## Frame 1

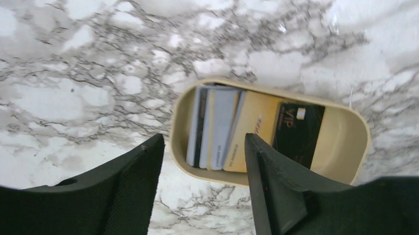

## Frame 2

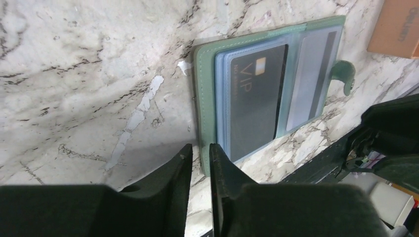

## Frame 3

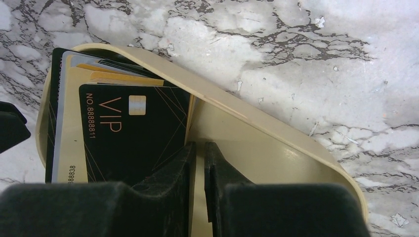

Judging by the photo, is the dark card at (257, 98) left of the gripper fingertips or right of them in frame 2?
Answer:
right
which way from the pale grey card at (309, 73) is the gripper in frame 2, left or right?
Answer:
left
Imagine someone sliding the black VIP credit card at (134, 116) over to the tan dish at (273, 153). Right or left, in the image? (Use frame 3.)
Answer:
right
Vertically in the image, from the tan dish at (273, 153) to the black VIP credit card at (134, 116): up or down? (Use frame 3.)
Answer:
up
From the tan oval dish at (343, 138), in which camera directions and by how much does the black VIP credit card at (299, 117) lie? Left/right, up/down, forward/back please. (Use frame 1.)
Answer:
5.6 centimeters to the left, 2.5 centimeters up, 1.8 centimeters back
